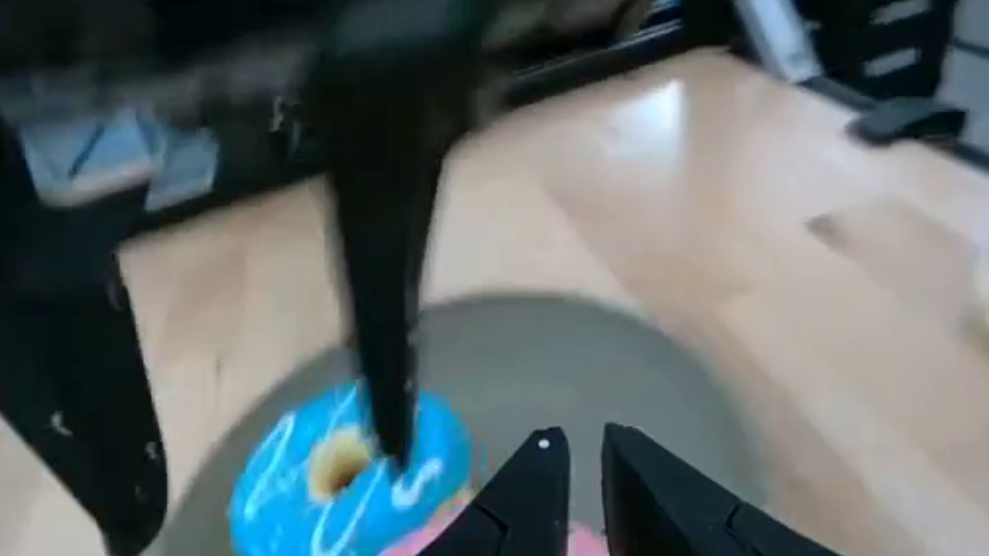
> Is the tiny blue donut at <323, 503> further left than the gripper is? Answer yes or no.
Yes.
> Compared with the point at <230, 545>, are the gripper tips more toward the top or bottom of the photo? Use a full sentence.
The gripper tips are closer to the top edge than the point at <230, 545>.
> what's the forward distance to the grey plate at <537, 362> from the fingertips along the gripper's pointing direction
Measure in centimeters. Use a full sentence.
The along-axis distance from the fingertips to the grey plate at <537, 362> works out to 15.6cm.
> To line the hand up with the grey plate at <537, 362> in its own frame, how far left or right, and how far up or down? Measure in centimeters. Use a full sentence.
To center the grey plate at <537, 362> on the tool axis, the gripper moves 0.2cm left and 5.1cm down.
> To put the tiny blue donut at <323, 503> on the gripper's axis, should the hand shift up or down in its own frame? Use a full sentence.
In the gripper's frame, pointing straight at the tiny blue donut at <323, 503> requires the gripper to move down.
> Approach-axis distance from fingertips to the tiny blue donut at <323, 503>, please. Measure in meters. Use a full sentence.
The approach-axis offset between the TCP and the tiny blue donut at <323, 503> is 0.083m.
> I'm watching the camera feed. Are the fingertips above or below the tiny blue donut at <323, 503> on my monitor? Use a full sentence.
The fingertips appear above the tiny blue donut at <323, 503> in the 2D image.
